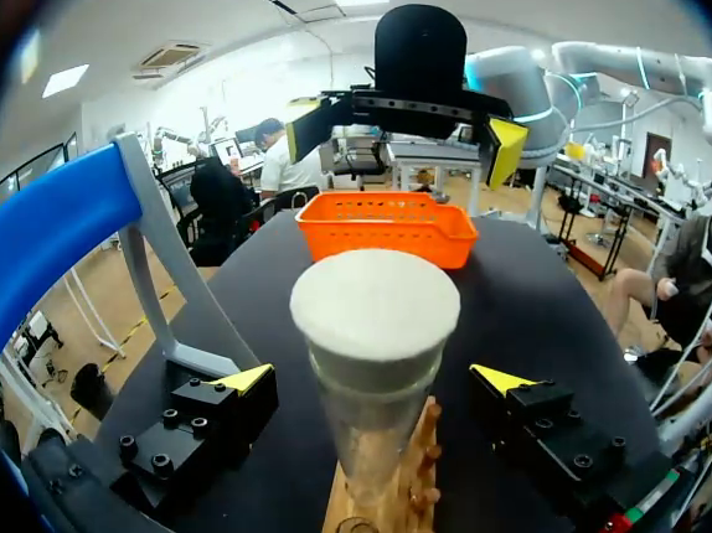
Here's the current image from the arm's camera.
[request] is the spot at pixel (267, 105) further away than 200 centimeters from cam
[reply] yep
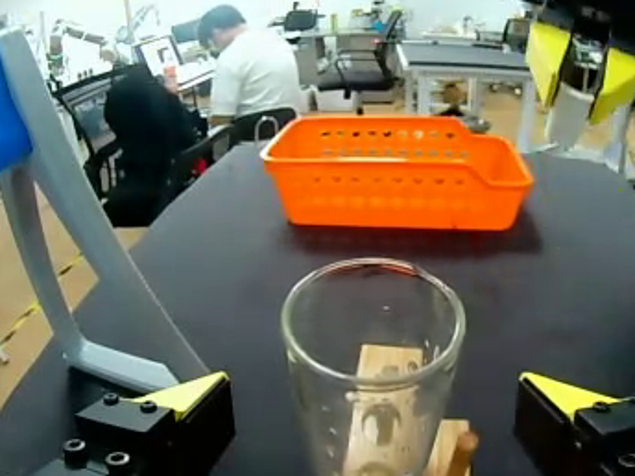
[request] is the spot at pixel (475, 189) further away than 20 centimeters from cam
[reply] yep
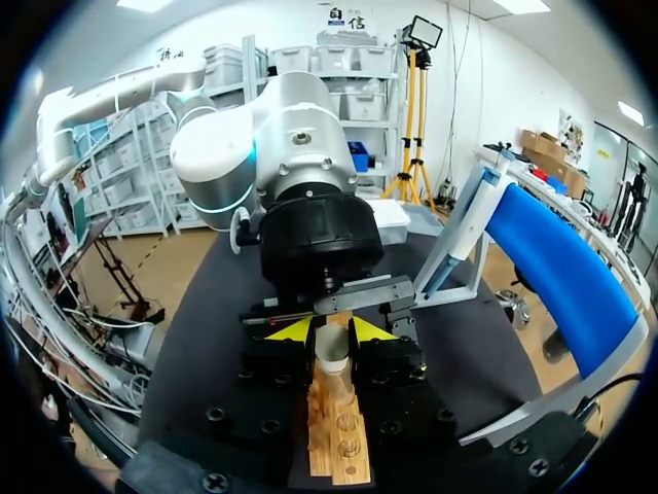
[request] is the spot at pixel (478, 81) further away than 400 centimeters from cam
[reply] nope
